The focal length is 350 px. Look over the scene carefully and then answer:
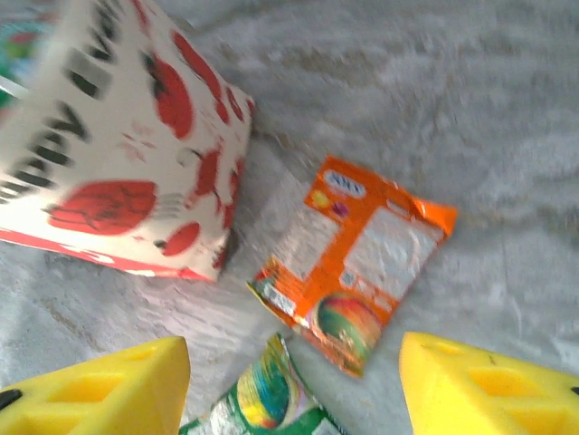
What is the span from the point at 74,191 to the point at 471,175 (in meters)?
0.306

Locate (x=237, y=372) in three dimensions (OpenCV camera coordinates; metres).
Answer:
(-0.053, 0.154, 0.349)

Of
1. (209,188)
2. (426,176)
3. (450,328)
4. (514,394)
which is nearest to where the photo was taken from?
(514,394)

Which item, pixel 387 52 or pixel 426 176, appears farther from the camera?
pixel 387 52

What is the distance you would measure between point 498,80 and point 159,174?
31.0 cm

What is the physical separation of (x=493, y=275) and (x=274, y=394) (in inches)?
8.31

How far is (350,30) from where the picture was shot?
384 millimetres

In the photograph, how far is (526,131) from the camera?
0.308 metres

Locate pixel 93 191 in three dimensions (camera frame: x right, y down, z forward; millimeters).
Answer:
(-102, -14, 182)

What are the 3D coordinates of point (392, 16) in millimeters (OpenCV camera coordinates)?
(107, -213, 371)

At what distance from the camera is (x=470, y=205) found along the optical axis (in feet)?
1.021

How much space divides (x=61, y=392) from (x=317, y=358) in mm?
286

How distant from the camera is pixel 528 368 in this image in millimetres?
70

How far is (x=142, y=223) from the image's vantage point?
231mm

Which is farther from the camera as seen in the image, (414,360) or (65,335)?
(65,335)

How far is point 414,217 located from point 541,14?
0.226 metres

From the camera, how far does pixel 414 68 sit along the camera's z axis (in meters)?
0.352

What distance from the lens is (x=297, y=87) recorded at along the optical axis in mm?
391

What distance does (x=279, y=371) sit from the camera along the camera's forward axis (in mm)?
308

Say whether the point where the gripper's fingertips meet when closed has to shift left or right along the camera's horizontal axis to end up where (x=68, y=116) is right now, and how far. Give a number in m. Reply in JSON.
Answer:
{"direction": "left", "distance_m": 0.097}

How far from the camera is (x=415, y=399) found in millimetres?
84

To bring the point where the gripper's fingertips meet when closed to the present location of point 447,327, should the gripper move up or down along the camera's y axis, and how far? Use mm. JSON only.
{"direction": "down", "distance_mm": 58}

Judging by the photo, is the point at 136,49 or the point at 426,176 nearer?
the point at 136,49

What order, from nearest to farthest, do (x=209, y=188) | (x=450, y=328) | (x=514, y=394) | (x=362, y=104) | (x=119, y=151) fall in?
(x=514, y=394), (x=119, y=151), (x=209, y=188), (x=450, y=328), (x=362, y=104)

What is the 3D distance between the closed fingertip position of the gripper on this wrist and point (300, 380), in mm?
243

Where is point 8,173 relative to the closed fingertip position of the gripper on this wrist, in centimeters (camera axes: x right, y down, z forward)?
(-11.8, -5.4, 5.1)

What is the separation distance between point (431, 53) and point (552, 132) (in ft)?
0.440
